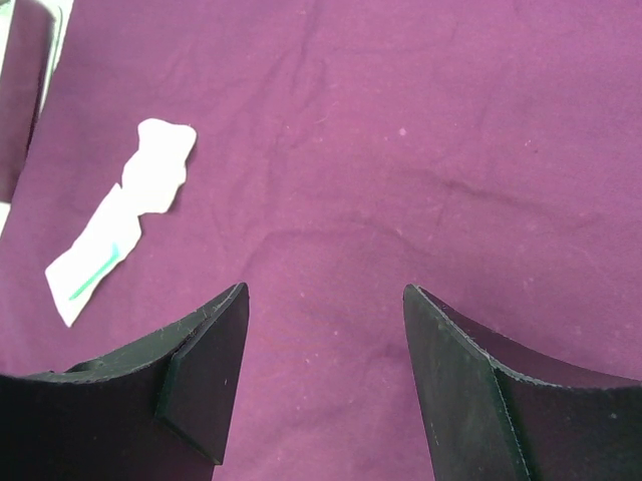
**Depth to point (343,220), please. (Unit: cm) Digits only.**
23.6

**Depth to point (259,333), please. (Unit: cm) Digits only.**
25.5

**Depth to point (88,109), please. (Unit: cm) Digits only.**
36.6

